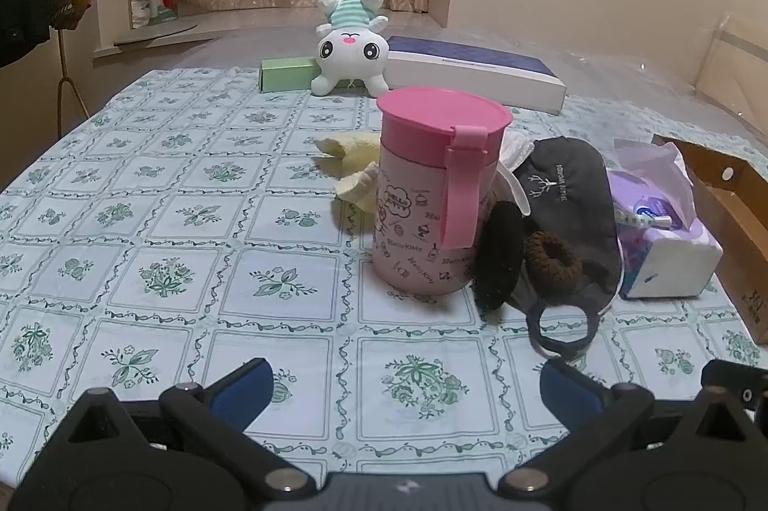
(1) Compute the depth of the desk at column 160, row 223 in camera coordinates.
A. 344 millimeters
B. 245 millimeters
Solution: A.
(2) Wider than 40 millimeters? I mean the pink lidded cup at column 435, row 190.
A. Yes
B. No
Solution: A.
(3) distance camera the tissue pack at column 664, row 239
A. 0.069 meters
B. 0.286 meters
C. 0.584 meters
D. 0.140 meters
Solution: B.
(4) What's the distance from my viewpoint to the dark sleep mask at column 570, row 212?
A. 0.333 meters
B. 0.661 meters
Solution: A.
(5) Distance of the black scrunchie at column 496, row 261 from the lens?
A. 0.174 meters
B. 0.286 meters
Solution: B.
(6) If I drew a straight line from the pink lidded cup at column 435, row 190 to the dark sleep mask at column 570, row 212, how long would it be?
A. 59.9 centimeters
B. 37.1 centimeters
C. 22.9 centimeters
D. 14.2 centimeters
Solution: D.
